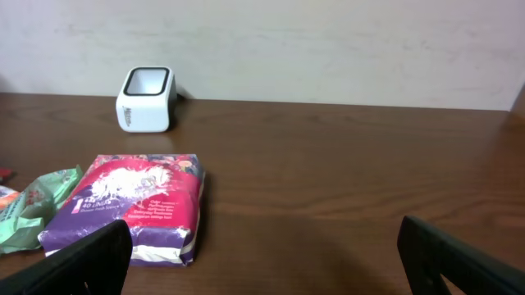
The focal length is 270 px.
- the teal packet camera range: 25.1 centimeters
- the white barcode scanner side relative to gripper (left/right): left
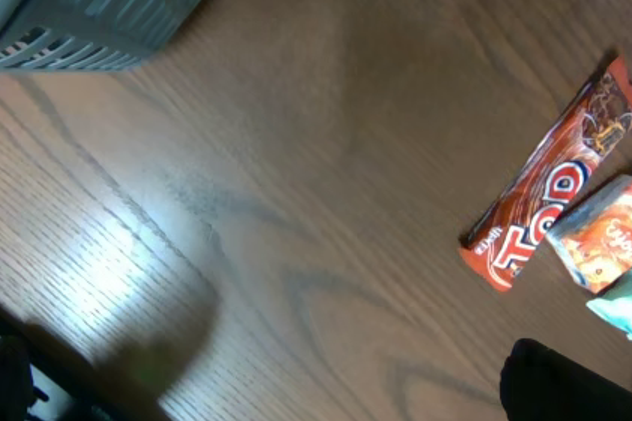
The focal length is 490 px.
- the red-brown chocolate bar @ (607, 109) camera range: 33.6 centimeters
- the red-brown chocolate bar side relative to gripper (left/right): right
